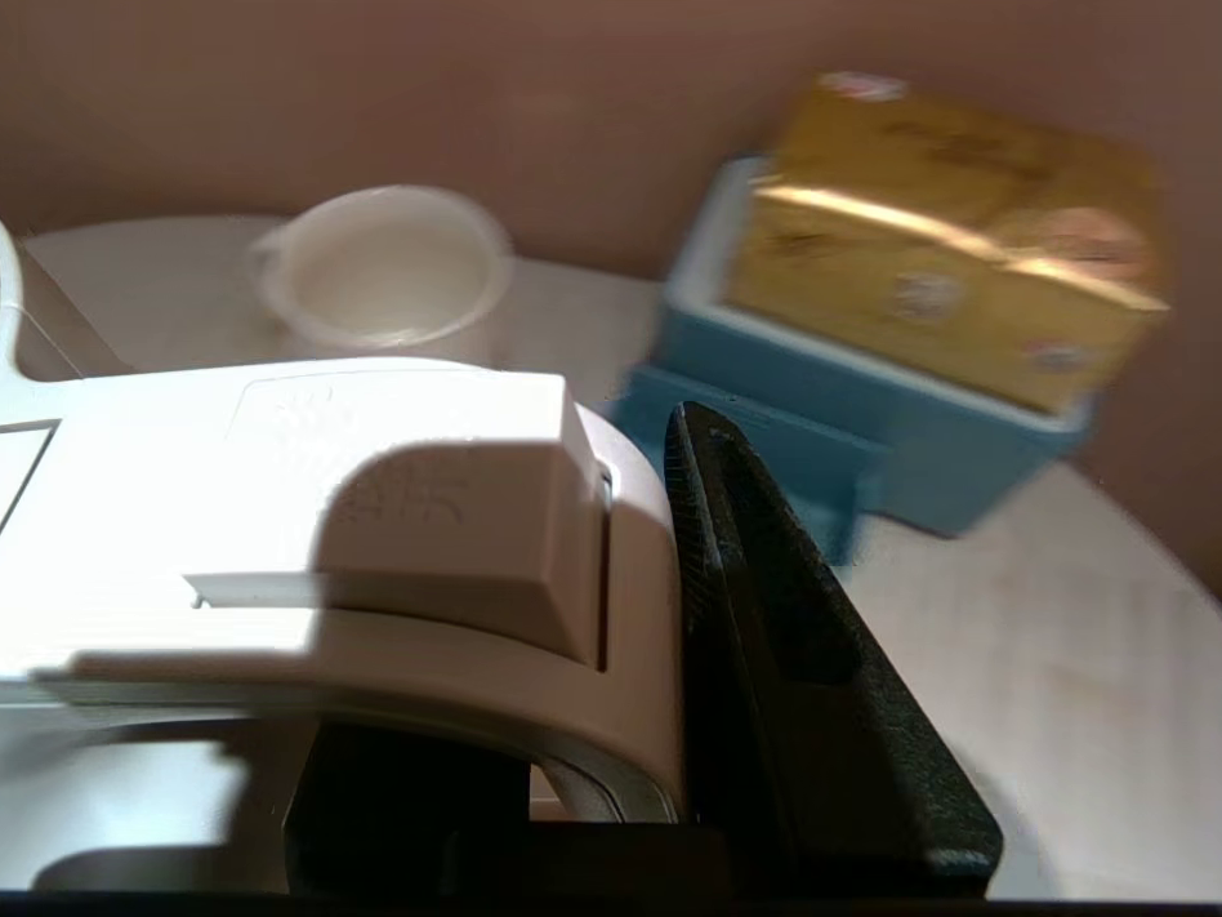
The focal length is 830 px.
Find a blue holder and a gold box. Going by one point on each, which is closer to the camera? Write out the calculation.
Blue holder: pixel (856, 426), depth ≈ 34.3 cm
Gold box: pixel (941, 232), depth ≈ 27.8 cm
Depths: 27.8 < 34.3
Answer: gold box
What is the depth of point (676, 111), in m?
0.394
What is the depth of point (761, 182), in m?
0.295
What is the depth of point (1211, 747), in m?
0.332
